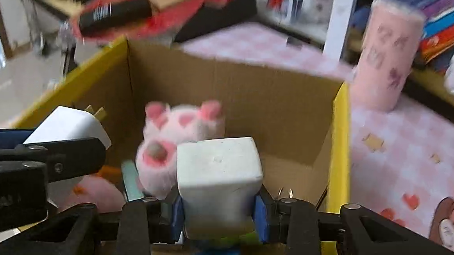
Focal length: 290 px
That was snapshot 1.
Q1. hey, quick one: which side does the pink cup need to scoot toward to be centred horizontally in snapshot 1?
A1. Left.

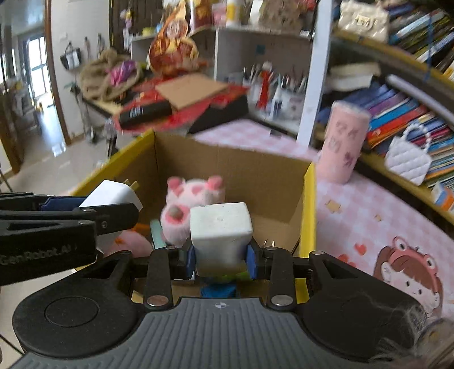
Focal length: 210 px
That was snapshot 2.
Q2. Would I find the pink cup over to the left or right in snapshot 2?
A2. Right.

